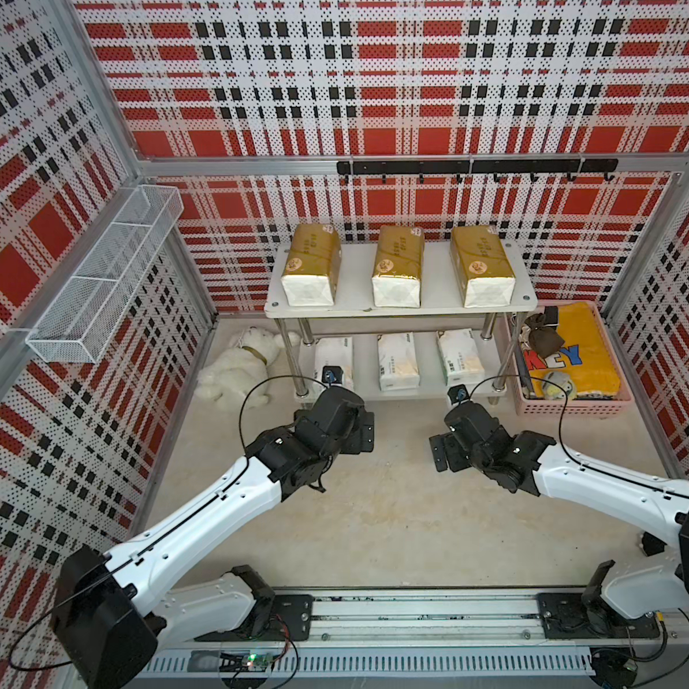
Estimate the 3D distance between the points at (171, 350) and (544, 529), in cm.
98.0
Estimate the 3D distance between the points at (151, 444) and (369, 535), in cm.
56.4
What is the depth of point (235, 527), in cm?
49.1
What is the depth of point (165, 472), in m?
0.942
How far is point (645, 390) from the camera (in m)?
1.118
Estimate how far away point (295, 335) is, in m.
1.094
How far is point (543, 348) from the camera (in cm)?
104.6
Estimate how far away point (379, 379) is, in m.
0.960
